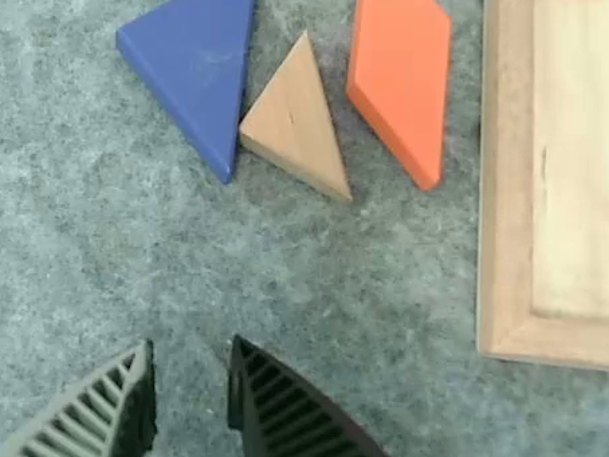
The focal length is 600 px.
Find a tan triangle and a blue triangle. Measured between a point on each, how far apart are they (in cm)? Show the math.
Tan triangle: at (298, 122), depth ≈ 15.5 cm
Blue triangle: at (196, 55), depth ≈ 15.8 cm
Difference in the image plane ≈ 3.2 cm
Depth difference = 15.8 - 15.5 = 0.3 cm
Straight-line distance = sqrt(difference in the image plane^2 + depth difference^2) = sqrt(3.2^2 + 0.3^2) = 3.2 cm
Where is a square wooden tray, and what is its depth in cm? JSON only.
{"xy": [503, 162], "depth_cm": 15.7}
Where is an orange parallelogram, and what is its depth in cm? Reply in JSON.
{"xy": [399, 63], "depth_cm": 15.6}
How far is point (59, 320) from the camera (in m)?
0.15
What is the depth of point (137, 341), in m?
0.15
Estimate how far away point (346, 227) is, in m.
0.16
